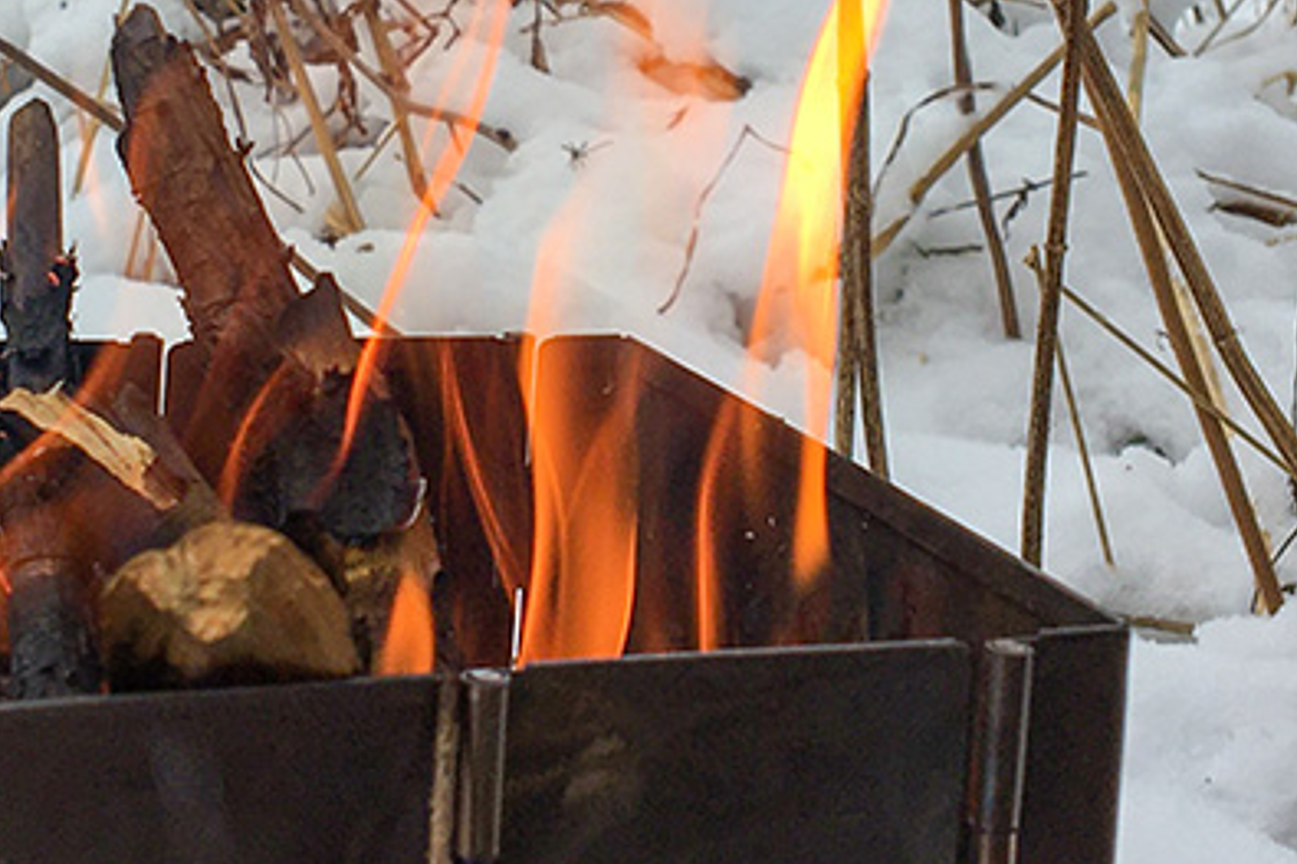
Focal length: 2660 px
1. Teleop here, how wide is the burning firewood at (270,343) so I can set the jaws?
2.4 centimeters
